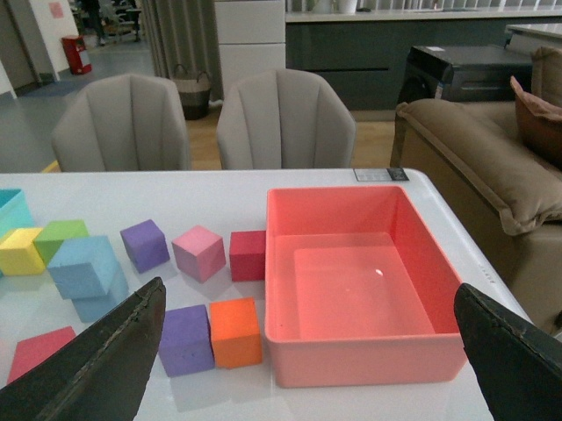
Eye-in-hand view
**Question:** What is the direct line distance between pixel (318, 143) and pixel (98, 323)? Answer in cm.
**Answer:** 106.6 centimetres

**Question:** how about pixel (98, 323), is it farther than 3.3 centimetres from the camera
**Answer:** Yes

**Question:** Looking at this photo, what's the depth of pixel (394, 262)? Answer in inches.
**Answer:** 24.3 inches

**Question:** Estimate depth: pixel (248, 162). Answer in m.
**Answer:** 1.090 metres

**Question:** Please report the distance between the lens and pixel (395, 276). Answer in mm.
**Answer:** 588 millimetres

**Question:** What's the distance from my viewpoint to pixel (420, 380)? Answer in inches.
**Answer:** 16.8 inches

